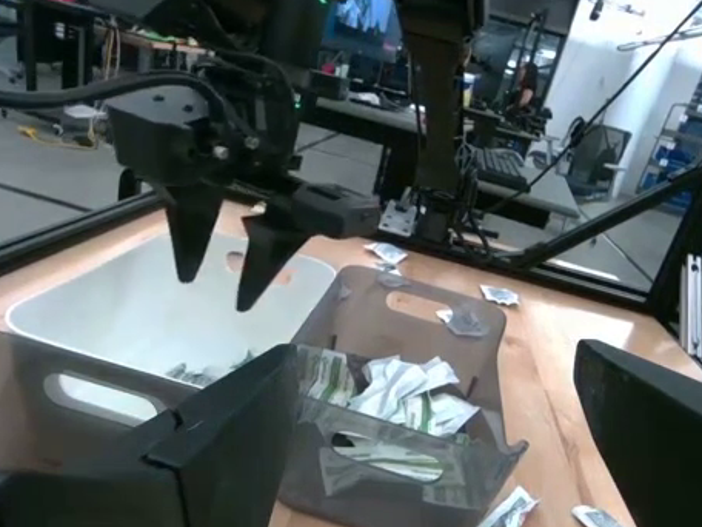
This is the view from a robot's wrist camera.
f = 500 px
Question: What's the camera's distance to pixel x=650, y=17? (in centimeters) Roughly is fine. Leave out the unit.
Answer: 386

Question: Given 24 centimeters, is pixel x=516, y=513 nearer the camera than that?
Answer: No

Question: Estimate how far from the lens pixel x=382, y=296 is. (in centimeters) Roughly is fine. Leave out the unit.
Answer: 43

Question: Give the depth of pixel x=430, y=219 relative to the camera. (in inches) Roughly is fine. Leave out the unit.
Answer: 30

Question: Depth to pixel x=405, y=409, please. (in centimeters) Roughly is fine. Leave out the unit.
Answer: 35

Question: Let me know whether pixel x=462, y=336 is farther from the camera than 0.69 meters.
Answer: No

